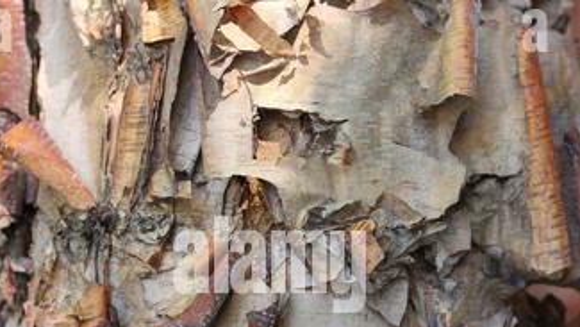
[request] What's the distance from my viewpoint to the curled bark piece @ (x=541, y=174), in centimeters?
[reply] Maybe 88.4 cm.
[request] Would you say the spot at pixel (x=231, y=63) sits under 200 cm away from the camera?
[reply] Yep.
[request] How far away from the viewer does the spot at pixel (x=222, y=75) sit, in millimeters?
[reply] 852 mm, roughly.
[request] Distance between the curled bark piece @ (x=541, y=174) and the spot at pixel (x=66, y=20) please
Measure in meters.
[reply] Roughly 0.210 m in a straight line.
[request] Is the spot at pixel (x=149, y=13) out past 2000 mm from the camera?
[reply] Nope.
